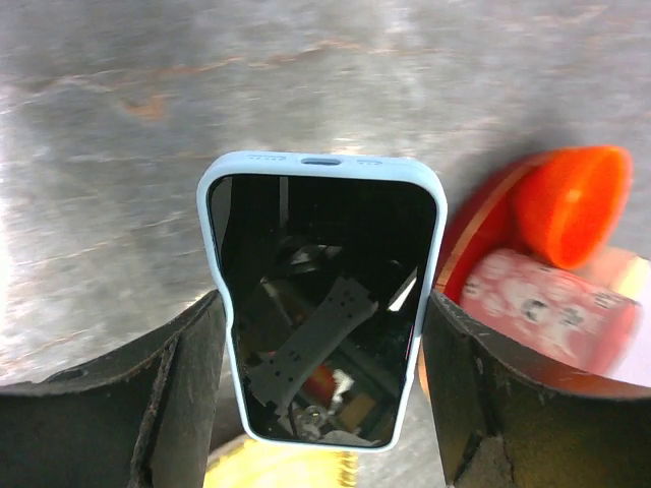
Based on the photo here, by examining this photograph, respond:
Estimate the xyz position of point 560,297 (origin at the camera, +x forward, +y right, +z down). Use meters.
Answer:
(0.313, 0.182, 0.041)

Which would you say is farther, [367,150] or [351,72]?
[367,150]

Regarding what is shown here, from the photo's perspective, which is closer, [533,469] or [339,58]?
[533,469]

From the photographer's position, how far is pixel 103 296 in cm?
20.4

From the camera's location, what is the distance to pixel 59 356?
203mm

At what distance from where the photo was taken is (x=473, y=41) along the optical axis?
277mm

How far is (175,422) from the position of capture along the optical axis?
8.5 centimetres

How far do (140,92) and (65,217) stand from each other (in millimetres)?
67

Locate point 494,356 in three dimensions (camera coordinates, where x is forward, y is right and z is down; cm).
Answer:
(8.3, 3.4, 2.3)

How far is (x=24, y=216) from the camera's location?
0.173m

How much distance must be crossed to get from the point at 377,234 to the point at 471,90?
22.2 cm

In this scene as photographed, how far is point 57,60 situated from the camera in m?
0.159

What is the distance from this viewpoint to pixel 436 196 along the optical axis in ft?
0.377

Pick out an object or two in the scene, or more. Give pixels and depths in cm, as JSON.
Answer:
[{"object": "phone", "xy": [323, 253], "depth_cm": 13.0}]

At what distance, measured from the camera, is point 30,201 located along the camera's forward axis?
0.563ft

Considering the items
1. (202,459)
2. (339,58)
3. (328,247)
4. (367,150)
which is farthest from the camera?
(367,150)

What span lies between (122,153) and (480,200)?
10.22 inches

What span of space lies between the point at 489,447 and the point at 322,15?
0.703 feet
